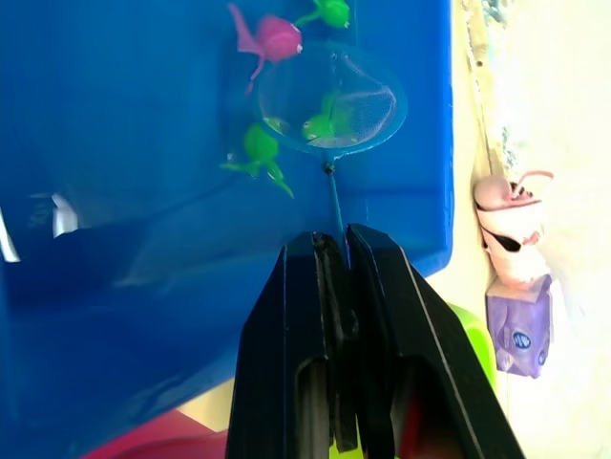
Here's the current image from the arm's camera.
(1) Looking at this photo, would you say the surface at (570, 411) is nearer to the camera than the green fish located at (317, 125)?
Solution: no
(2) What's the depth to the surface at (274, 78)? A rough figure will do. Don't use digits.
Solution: seventeen centimetres
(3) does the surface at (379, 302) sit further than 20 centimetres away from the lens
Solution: no
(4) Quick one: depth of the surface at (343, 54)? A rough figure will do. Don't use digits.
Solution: eighteen centimetres
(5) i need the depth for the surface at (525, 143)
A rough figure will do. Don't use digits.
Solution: fifty-eight centimetres
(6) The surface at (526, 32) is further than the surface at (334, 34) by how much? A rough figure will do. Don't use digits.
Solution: thirty-four centimetres
